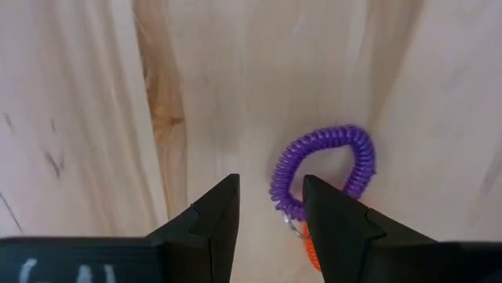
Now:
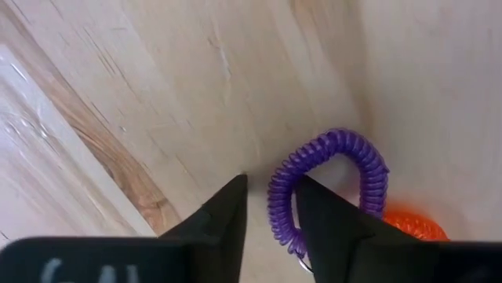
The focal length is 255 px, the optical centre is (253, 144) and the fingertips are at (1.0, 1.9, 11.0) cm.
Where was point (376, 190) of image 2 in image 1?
[360, 183]
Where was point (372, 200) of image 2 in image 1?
[353, 189]
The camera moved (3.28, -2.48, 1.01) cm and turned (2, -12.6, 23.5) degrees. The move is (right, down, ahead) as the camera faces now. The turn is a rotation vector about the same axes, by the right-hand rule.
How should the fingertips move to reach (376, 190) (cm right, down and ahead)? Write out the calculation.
Match in image 1: (360, 183)
Lens distortion: small
With the camera's turn undone = (360, 183) rotated by (-2, 12.6, -23.5) degrees = (443, 133)
Parallax in x = 443 − 376 = 67 px
Pixels from centre = 443 − 253 = 190 px
Depth = (focal length × move right − pixels from centre × move ahead) ÷ parallax = (255 × 3.28 − 190 × 1.01) ÷ 67 = (836.4 − 191.9) ÷ 67 = 644.5 ÷ 67 = 9.6 cm
Right of the camera = (x − centre x) × depth ÷ focal length = (376 − 253) × 9.6 ÷ 255 = 4.6 cm
Down from the camera = (y − centre y) × depth ÷ focal length = (190 − 144) × 9.6 ÷ 255 = 1.7 cm
From the fingertips = (right, down, depth) − fingertips = (4.6, 1.7, 9.6) − (1.0, 1.9, 11.0) = (3.6, -0.2, -1.4) cm
Is that point where the fingertips would close? maybe
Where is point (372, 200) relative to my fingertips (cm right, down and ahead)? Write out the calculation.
Match in image 1: (353, 189)
Lens distortion: small
With the camera's turn undone = (353, 189) rotated by (-2, 12.6, -23.5) degrees = (438, 142)
Parallax in x = 438 − 372 = 66 px
Pixels from centre = 438 − 253 = 185 px
Depth = (focal length × move right − pixels from centre × move ahead) ÷ parallax = (255 × 3.28 − 185 × 1.01) ÷ 66 = (836.4 − 186.85) ÷ 66 = 649.55 ÷ 66 = 9.8 cm
Right of the camera = (x − centre x) × depth ÷ focal length = (372 − 253) × 9.8 ÷ 255 = 4.6 cm
Down from the camera = (y − centre y) × depth ÷ focal length = (200 − 144) × 9.8 ÷ 255 = 2.2 cm
From the fingertips = (right, down, depth) − fingertips = (4.6, 2.2, 9.8) − (1.0, 1.9, 11.0) = (3.6, 0.3, -1.2) cm
Is that point where the fingertips would close? maybe
